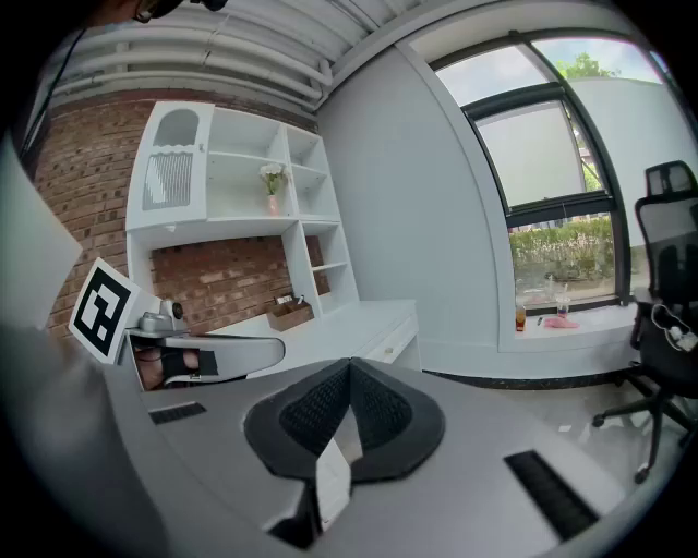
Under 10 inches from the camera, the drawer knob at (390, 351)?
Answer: no
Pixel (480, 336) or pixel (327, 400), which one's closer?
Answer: pixel (327, 400)
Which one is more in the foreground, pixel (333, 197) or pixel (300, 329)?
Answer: pixel (300, 329)
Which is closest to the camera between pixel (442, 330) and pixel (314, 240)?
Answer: pixel (442, 330)
